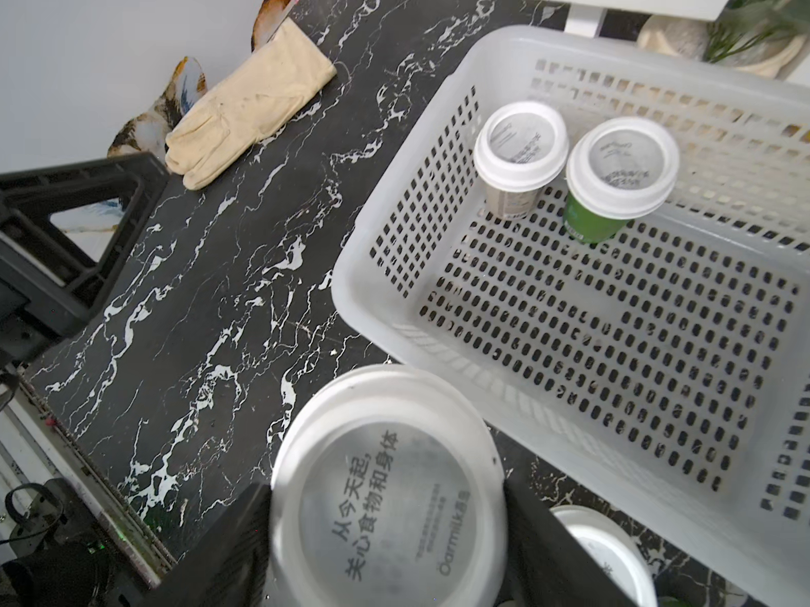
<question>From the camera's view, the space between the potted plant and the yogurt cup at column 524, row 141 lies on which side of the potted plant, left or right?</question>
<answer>left</answer>
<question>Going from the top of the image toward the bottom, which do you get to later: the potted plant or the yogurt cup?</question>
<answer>the yogurt cup</answer>
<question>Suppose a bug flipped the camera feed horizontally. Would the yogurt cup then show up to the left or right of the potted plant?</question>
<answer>right</answer>
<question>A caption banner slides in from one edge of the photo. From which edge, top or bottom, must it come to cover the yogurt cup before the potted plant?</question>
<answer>bottom</answer>
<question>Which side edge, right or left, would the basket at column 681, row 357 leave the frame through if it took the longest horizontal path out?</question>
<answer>left</answer>
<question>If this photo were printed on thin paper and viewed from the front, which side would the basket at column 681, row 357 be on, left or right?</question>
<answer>right</answer>
